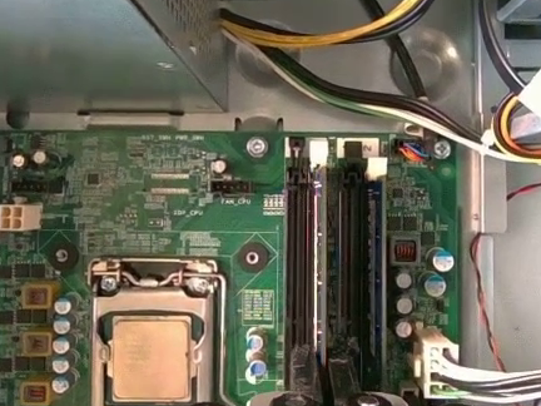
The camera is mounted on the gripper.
Prompt: Compare the motherboard located at column 193, row 191 with the grey power supply located at column 18, row 5: which one is closer to the camera?
Response: grey power supply

Prompt: Compare point column 507, row 152 with point column 16, row 18: which one is closer to the camera?
Response: point column 16, row 18

Prompt: Compare point column 519, row 384 with point column 440, row 25: which one is closer to the camera?
Response: point column 519, row 384

Prompt: Estimate depth: point column 94, row 357. Give it in centimetres. Number only.
Response: 19.5

Prompt: How long would a straight line from the motherboard located at column 193, row 191 to the grey power supply located at column 18, row 5 be? Give it in centimetres. Number only.
Response: 11.4

